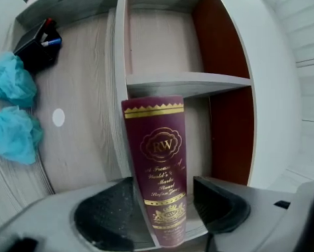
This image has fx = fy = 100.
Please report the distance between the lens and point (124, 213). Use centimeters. approximately 6.3 centimeters
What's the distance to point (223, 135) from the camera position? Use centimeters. approximately 21.8 centimeters
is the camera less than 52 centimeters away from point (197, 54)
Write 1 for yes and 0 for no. 1
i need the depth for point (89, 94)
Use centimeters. approximately 21.9 centimeters
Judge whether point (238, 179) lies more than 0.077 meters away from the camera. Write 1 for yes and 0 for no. 1
